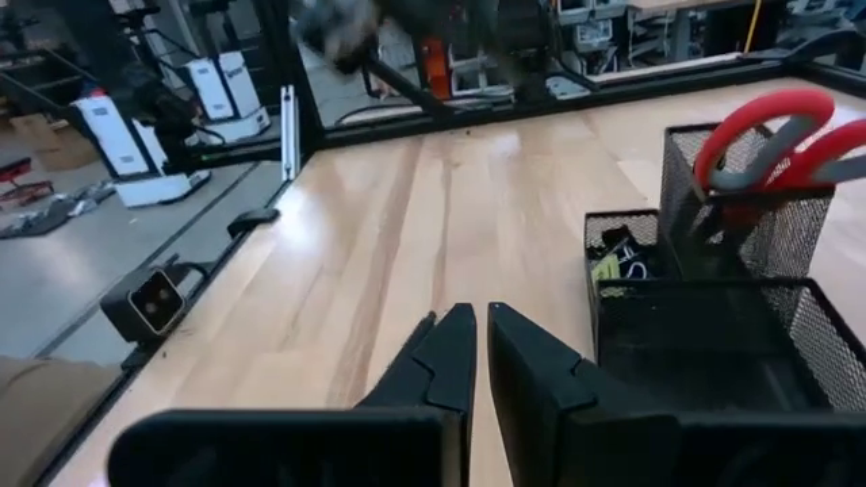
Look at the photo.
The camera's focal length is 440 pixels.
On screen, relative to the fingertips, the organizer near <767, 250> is higher.
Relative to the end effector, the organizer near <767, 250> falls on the right.
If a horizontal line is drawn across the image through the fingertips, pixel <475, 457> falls below it.
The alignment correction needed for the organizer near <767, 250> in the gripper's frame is 158 millimeters right and 24 millimeters down.
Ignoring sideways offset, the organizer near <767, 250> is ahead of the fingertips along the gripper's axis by 108 millimeters.
